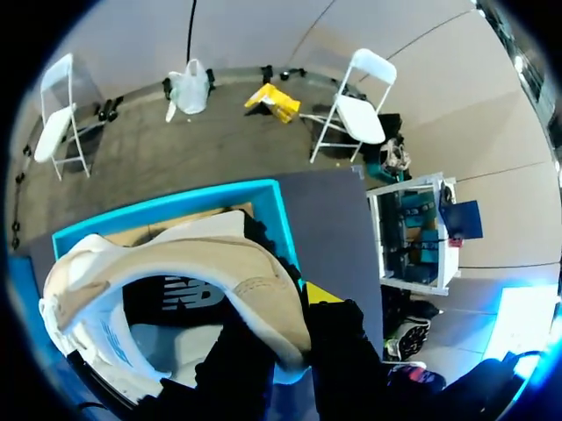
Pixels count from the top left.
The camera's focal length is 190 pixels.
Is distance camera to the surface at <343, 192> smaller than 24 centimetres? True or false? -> False
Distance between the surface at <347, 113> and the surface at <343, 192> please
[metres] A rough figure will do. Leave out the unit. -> 0.83
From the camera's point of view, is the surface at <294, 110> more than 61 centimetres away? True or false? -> True
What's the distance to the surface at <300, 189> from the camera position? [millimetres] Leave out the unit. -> 416
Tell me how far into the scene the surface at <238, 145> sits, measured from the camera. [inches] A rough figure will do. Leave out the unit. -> 44
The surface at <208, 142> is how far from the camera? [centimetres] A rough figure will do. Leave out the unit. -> 105
